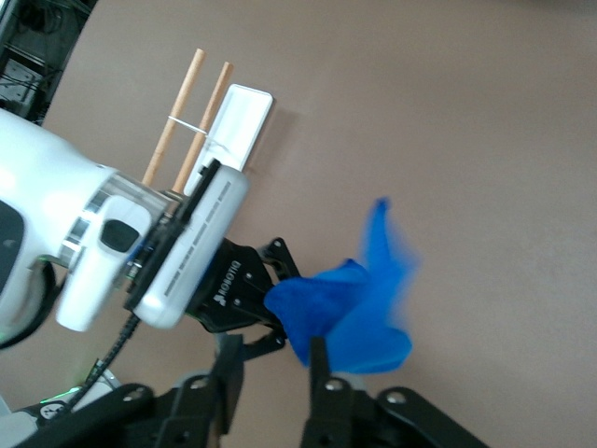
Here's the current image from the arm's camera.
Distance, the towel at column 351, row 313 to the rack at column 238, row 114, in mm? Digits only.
591

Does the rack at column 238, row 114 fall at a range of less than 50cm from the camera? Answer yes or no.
No

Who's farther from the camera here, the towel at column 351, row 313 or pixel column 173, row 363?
pixel column 173, row 363

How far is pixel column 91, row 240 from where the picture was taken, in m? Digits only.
0.245

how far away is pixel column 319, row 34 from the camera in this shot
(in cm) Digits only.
66.4

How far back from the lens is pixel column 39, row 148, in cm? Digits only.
25.9

